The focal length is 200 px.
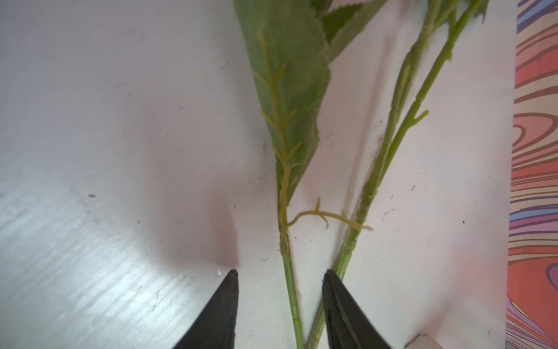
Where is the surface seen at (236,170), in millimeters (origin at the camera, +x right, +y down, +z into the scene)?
(-21, 0, 91)

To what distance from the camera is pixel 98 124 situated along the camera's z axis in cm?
6.6

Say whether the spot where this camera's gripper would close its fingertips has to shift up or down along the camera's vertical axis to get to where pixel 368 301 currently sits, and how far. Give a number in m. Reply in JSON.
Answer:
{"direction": "down", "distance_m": 0.053}

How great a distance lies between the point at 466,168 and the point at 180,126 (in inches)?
9.90

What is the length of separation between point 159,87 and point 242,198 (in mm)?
54

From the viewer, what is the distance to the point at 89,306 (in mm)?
77

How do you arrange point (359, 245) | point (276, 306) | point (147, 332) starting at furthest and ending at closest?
point (359, 245) > point (276, 306) > point (147, 332)

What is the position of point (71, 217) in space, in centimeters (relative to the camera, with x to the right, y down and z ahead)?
(-7.4, 1.5, 6.9)

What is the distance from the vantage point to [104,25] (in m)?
0.061

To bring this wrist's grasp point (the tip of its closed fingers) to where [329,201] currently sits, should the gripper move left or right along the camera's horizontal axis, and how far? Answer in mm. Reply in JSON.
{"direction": "right", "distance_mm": 31}

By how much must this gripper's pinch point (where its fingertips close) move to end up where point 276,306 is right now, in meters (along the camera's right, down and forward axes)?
(-0.002, 0.028, 0.028)

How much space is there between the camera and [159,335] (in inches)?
3.65

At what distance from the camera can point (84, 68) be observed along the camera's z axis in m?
0.062

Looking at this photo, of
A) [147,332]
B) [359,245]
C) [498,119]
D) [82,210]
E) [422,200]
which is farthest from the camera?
[498,119]

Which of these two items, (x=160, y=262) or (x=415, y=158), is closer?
(x=160, y=262)

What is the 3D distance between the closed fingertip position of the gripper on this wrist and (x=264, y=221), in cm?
2.9

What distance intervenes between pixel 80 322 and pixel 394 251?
199 millimetres

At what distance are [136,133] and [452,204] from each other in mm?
262

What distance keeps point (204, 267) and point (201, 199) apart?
0.033 metres

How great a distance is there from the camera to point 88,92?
0.208ft

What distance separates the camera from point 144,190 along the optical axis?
77mm

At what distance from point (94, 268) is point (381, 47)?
0.168m

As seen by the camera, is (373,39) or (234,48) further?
(373,39)

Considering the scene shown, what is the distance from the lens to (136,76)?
6.8 centimetres

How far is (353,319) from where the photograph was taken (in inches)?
2.53

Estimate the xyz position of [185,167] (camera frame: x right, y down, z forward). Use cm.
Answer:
(-4.0, -0.2, 8.1)

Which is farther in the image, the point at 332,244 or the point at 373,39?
the point at 332,244
